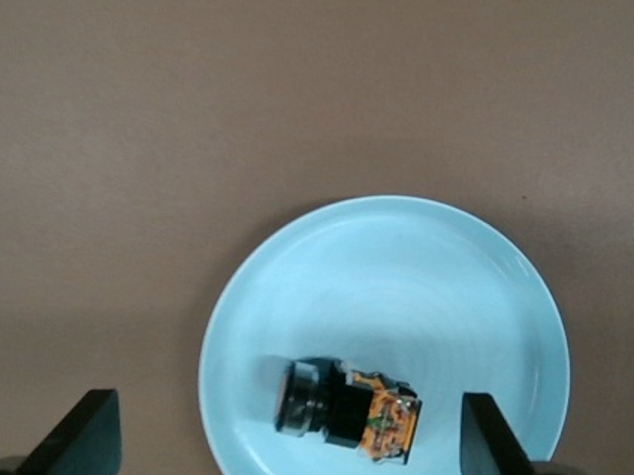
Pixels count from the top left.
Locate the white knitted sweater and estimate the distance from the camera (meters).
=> Not visible
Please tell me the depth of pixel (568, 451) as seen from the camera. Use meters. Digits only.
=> 0.320
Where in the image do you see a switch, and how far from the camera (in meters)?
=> (350, 408), 0.281 m
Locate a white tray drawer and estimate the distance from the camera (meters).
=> White tray drawer not found
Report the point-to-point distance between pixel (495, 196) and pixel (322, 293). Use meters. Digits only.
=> 0.106
